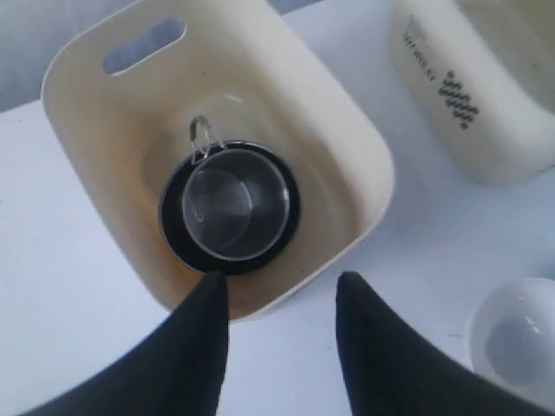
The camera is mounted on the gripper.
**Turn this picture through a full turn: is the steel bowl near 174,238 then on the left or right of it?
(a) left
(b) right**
(a) left

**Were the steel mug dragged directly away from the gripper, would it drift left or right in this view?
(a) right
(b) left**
(b) left

